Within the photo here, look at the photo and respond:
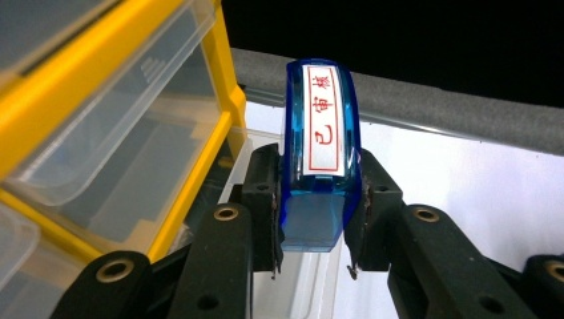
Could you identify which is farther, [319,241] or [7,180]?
[319,241]

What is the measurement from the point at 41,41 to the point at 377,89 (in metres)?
1.303

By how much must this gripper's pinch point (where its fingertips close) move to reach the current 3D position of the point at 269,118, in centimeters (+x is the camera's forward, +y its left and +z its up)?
(25.1, 2.6, 5.9)

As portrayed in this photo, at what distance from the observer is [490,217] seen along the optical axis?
0.277m

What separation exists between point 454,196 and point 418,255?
0.901 ft

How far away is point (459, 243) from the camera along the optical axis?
0.062m

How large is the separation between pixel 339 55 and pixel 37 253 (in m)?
1.253

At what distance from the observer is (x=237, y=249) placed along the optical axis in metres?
0.061

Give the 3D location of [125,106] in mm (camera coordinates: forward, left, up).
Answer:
(99, 54, 18)

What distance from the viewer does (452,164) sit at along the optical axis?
0.316 m

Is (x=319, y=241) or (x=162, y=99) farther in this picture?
(x=162, y=99)

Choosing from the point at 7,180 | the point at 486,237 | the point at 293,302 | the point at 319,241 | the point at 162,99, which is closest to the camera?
the point at 7,180

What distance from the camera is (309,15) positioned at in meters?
1.100

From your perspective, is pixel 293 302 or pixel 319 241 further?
pixel 293 302

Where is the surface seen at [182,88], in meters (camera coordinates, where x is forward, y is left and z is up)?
(0.151, 0.052, 0.037)

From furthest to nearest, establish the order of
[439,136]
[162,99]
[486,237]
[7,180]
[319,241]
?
1. [439,136]
2. [486,237]
3. [162,99]
4. [319,241]
5. [7,180]

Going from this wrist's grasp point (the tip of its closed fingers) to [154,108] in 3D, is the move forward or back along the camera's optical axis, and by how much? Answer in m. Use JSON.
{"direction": "forward", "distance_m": 0.019}

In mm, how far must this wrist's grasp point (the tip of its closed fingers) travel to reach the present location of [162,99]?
79

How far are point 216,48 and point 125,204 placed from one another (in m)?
0.096

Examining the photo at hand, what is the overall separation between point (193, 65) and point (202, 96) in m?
0.021

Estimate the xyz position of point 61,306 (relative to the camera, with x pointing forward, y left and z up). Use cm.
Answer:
(4.9, 3.8, -2.5)

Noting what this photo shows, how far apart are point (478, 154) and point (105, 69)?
0.361m

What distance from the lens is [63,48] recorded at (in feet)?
0.275

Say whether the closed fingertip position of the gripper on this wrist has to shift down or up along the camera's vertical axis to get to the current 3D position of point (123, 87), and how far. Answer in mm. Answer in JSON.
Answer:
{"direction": "up", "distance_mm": 32}

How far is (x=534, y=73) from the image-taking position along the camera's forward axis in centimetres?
105.1

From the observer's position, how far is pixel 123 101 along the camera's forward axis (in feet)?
0.323

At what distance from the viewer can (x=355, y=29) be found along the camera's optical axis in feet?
3.594
